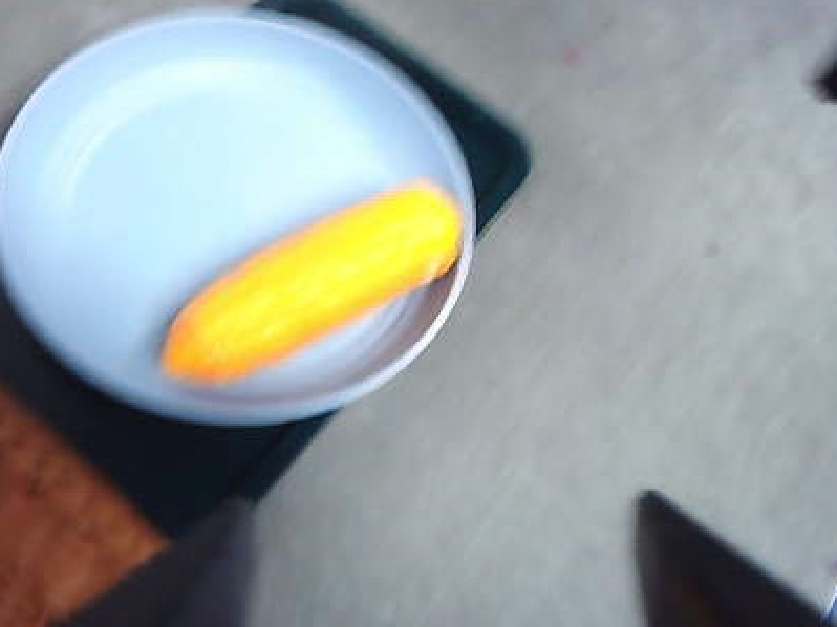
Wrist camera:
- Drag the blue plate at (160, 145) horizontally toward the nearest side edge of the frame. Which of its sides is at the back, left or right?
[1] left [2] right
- 2
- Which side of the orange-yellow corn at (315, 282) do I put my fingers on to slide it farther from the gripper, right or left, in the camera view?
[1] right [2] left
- 1
